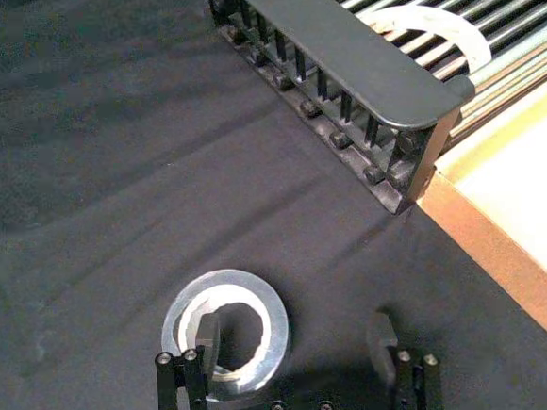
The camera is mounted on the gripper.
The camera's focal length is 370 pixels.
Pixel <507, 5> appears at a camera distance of twenty-seven centimetres.
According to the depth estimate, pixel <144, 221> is twenty-three centimetres from the camera.
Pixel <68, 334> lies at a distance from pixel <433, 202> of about twenty-one centimetres.
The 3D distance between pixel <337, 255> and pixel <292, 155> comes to seven centimetres.
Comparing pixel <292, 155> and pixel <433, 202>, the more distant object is pixel <292, 155>.
